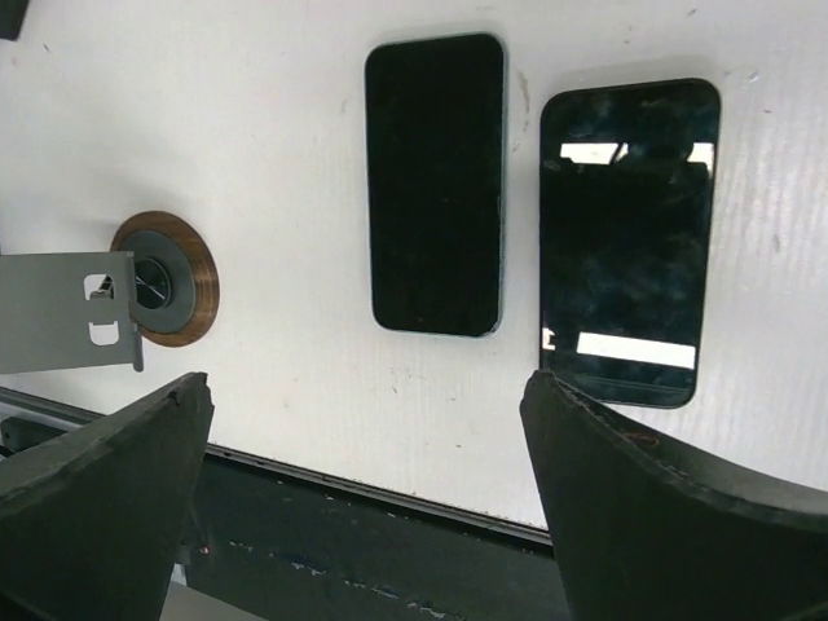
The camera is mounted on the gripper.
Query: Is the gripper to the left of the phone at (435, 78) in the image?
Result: Yes.
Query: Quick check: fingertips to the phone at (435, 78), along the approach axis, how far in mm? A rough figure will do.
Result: ~179 millimeters.
